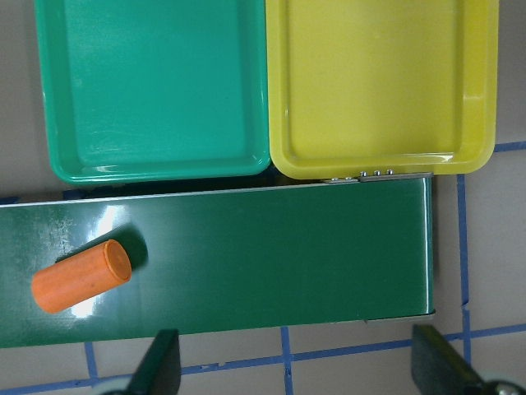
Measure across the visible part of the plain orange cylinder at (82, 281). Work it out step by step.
True size ~ 4.5 cm
Endpoints: (71, 256), (89, 297)
Size in the image = sqrt((89 - 71)**2 + (297 - 256)**2) = 45 px
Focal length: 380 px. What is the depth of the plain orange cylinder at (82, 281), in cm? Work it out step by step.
Distance = focal length * true size / size in the image = 380 * 4.5 / 45 = 38.0 cm
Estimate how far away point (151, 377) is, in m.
0.112
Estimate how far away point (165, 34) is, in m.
0.441
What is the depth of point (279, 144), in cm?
43.3
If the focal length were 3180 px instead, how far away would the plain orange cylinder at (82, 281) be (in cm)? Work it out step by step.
Distance = focal length * true size / size in the image = 3180 * 4.5 / 45 = 318.0 cm
